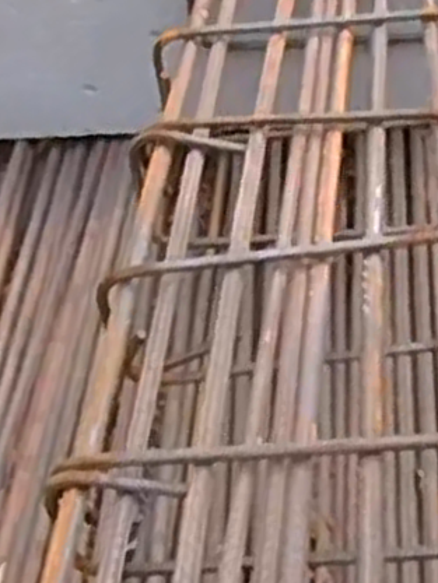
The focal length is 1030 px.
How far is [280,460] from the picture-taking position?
1.761 ft

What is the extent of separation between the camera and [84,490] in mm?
546

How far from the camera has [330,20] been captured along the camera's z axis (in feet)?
2.606

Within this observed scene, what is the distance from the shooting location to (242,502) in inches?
20.77

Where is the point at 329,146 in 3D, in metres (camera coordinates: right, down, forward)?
(0.076, -0.100, 0.701)

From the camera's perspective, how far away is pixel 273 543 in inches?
19.98

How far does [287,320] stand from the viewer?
0.607 metres

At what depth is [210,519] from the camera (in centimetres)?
52.2

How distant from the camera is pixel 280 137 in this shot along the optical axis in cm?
70.7

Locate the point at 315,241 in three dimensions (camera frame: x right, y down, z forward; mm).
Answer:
(60, -31, 633)

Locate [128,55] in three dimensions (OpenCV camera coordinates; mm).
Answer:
(-87, -225, 972)

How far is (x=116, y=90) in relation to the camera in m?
1.003

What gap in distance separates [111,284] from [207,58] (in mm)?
235
